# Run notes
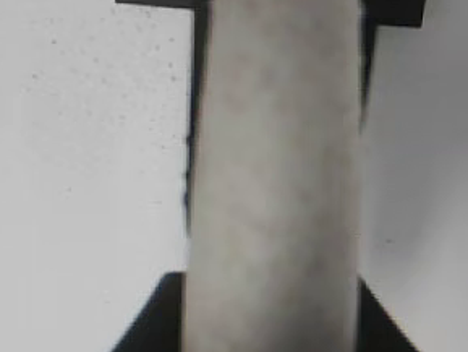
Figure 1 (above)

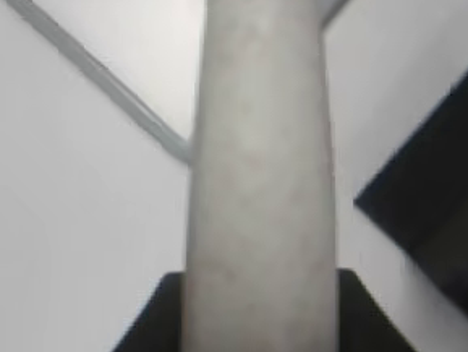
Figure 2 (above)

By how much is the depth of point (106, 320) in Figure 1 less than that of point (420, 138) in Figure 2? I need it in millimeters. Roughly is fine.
74 mm

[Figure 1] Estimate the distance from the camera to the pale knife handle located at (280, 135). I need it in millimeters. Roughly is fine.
about 82 mm

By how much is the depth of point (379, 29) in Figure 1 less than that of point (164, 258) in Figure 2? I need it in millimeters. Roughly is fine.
140 mm

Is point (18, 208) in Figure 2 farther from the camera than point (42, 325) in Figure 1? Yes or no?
yes

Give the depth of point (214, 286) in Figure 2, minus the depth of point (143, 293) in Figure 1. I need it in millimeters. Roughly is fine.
-153 mm

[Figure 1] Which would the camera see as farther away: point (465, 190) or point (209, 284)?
point (465, 190)

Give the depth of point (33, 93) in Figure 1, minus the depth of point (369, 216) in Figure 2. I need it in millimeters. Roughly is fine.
-112 mm

